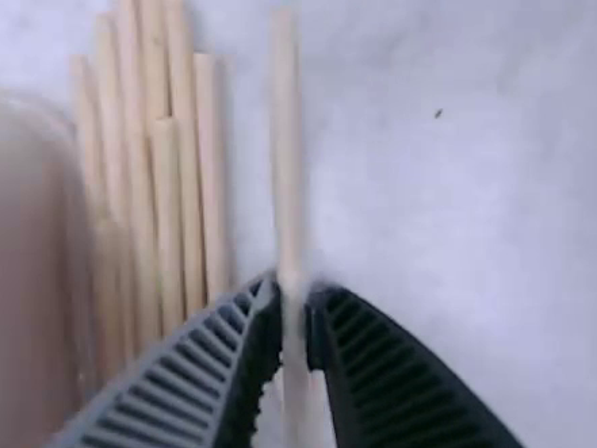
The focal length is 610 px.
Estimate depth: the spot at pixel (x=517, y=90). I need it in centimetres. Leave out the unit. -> 14.1
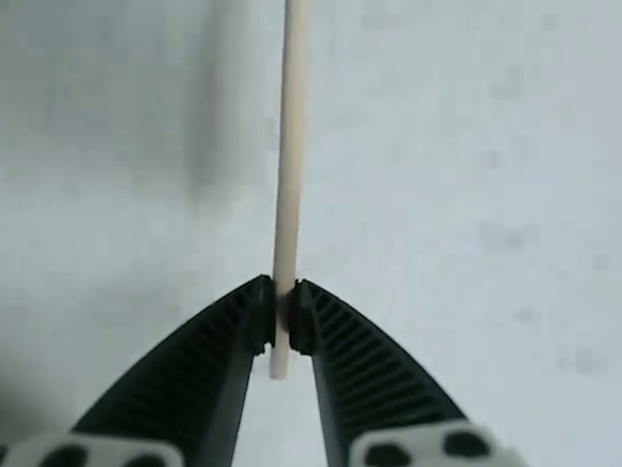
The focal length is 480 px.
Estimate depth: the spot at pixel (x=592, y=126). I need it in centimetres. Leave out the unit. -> 17.1
